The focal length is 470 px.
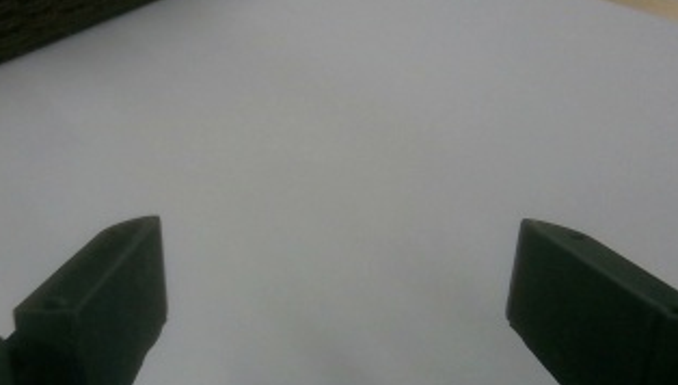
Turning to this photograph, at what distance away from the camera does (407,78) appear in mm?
322

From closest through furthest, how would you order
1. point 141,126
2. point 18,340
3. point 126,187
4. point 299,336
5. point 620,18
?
point 18,340 → point 299,336 → point 126,187 → point 141,126 → point 620,18

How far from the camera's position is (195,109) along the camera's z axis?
0.975 feet

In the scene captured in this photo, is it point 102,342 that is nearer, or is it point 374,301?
point 102,342

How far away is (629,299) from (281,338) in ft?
0.474

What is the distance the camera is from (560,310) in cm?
8.7

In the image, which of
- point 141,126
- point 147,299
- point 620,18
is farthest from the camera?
point 620,18

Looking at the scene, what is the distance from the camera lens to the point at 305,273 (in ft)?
0.705

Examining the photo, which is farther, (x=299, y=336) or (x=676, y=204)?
(x=676, y=204)

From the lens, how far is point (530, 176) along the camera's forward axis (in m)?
0.262

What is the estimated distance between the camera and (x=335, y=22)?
0.373 m

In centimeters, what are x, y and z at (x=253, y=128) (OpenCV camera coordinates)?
(-5.3, -3.9, 28.5)

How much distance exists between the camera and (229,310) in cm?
20.1

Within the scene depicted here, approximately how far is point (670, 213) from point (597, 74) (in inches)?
4.65

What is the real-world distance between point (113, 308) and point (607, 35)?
0.390m

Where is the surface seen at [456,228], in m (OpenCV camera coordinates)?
(0.057, 0.018, 0.236)

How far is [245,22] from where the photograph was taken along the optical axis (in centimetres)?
37.4

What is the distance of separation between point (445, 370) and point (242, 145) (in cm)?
16.4

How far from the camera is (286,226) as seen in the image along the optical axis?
0.765ft

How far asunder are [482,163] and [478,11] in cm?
17.3

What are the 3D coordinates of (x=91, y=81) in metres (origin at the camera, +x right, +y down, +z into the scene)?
(-0.174, -0.078, 0.317)

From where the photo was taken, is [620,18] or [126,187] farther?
[620,18]

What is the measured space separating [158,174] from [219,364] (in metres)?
0.120
